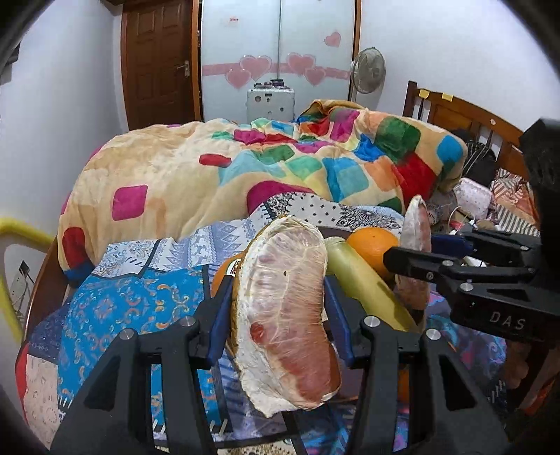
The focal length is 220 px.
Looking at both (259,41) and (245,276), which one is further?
(259,41)

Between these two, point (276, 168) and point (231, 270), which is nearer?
point (231, 270)

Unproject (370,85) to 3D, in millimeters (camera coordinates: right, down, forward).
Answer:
(728, -1135, 1360)

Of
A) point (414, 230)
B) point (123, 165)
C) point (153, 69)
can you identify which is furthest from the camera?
point (153, 69)

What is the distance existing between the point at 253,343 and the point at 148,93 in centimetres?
267.4

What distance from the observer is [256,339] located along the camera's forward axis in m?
0.085

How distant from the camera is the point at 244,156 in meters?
0.470

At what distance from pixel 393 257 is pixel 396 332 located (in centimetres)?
6.8

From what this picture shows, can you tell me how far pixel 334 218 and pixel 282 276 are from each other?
9.91 inches

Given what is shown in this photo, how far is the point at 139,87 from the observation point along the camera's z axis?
1.634m

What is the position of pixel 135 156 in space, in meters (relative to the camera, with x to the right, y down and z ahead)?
(-0.394, -0.187, 0.466)

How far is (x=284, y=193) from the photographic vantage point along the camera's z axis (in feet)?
1.218

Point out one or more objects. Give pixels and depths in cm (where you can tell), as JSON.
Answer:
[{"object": "bunched patchwork blanket", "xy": [244, 174], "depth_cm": 39.6}, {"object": "patterned blue bedspread", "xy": [132, 305], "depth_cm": 17.9}, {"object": "wooden headboard", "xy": [465, 118]}, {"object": "big peeled pomelo segment", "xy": [285, 315], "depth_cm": 9.6}]

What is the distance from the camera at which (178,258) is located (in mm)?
327

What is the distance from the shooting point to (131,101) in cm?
169.6

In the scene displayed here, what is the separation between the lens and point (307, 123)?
962mm

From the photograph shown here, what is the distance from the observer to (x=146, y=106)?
180.7 centimetres

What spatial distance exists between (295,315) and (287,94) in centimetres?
164.2
